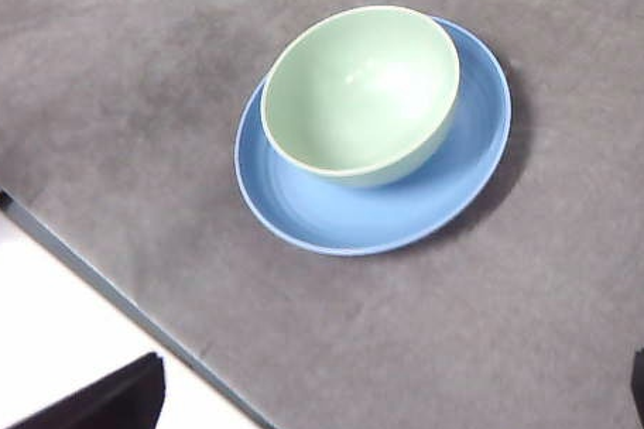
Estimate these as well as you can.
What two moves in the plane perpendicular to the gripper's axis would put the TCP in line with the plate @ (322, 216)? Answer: Left 5.2 cm, down 8.5 cm
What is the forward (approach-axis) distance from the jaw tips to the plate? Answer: 30.4 cm
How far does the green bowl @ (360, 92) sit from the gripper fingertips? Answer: 36.6 cm
